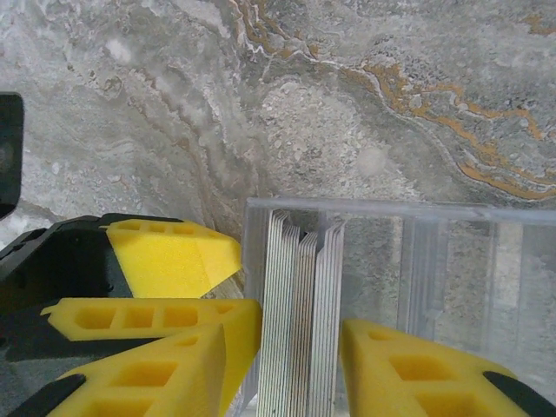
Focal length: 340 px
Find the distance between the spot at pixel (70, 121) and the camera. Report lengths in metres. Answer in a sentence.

From the lens, the spot at pixel (70, 121) is about 0.268 m away.

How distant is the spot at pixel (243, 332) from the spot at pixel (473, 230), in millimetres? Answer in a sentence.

The spot at pixel (243, 332) lies at a distance from the spot at pixel (473, 230) of about 90 mm.

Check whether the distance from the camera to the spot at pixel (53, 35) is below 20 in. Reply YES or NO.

YES.

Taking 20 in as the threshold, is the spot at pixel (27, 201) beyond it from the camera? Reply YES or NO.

NO.

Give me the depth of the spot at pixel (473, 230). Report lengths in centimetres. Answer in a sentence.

The distance between the lens and the spot at pixel (473, 230) is 12.3 cm.

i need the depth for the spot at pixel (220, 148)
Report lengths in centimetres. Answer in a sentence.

The camera is separated from the spot at pixel (220, 148) by 18.7 cm.

